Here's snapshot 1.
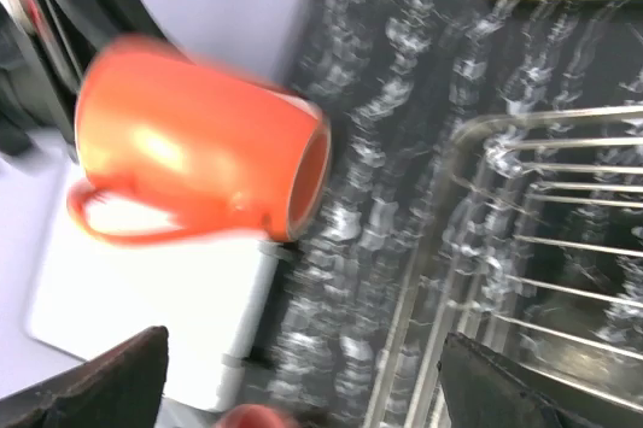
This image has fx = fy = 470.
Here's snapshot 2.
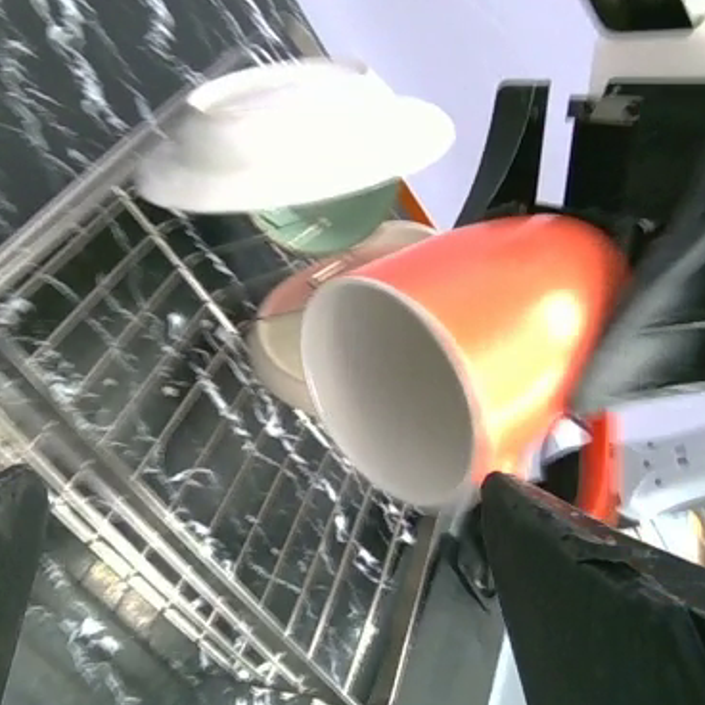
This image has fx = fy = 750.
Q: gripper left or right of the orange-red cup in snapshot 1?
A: Right.
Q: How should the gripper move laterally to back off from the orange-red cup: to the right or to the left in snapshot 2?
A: Left.
